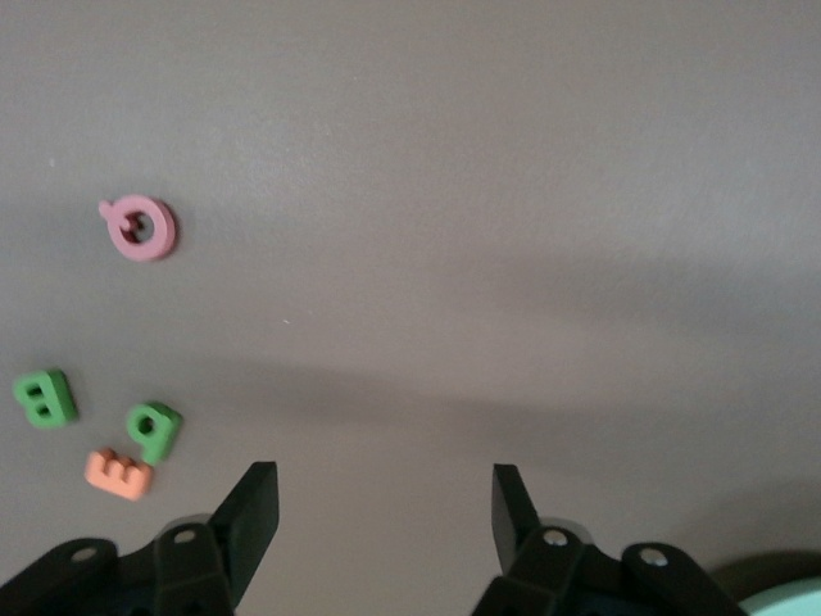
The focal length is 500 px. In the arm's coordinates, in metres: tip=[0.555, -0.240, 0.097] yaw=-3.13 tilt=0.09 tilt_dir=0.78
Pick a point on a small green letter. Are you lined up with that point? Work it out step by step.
Small green letter: at (44, 394)
Where the gripper would land: (408, 400)
Offset right in the image ≈ -0.202 m
Offset up in the image ≈ 0.003 m
Image right, in the arm's axes = (cos(yaw), sin(yaw)) = (cos(-3.13), sin(-3.13)) = (-1.000, -0.012)
Image up, in the arm's axes = (-sin(yaw), cos(yaw)) = (0.012, -1.000)
Move = offset right * image right + offset up * image up = -0.202 * (-1.000, -0.012) + 0.003 * (0.012, -1.000) = (0.202, -0.001) m
New position = tip + move = (0.555, -0.240) + (0.202, -0.001) = (0.757, -0.241) m
Distance to move = sqrt(0.202^2 + (-0.001)^2) = 0.202 m
Lined up (within 0.02 m)? 0.202 >= 0.02, so no
